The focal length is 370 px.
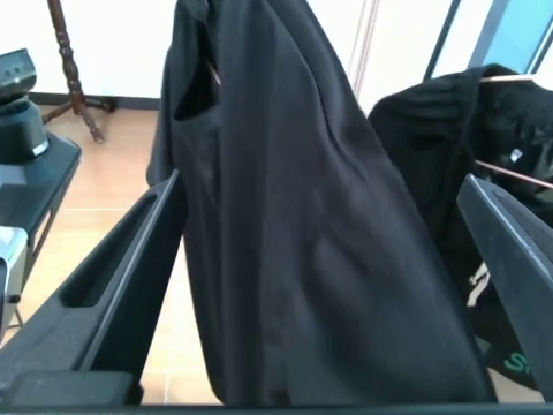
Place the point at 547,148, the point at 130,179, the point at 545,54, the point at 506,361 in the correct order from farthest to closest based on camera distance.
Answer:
the point at 130,179 → the point at 545,54 → the point at 506,361 → the point at 547,148

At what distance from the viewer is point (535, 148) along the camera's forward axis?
446mm

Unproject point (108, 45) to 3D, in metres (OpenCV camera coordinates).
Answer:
(-0.890, -0.865, 2.023)

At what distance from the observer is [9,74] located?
1.527ft

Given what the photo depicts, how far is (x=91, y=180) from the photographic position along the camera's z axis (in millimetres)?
1734

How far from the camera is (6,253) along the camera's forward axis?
0.415m

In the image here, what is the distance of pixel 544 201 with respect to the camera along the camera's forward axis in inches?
17.74

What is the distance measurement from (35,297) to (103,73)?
1.376m

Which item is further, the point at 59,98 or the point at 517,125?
the point at 59,98

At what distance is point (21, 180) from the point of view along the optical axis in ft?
1.616

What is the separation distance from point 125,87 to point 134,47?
238 mm

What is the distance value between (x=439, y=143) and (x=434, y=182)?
0.172 ft

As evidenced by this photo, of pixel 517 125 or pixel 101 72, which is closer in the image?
pixel 517 125

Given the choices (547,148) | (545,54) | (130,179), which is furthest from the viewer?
(130,179)

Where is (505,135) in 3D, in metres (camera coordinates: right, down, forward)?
(0.297, -0.093, 0.459)

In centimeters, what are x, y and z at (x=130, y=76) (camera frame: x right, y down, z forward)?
(-81.8, -74.0, 214.0)

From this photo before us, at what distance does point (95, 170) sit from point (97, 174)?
40mm

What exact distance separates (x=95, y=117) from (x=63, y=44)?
504mm

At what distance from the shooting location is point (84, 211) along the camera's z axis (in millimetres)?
1567

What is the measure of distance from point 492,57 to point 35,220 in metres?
1.056

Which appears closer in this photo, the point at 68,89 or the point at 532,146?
the point at 532,146

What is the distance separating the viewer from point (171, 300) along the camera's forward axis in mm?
1259

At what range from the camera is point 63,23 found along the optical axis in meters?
1.726
